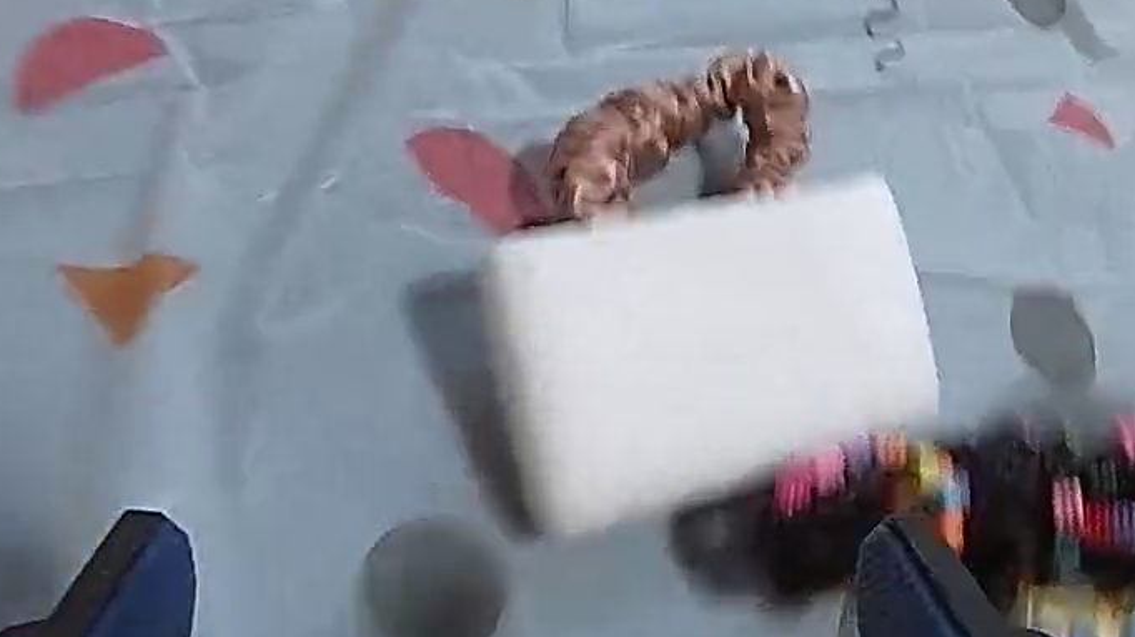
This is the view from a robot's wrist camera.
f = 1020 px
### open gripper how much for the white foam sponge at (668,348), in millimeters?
57 mm.

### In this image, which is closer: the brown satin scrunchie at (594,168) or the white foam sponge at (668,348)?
The white foam sponge.

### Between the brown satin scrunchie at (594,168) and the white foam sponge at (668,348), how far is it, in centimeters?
5.1 cm.

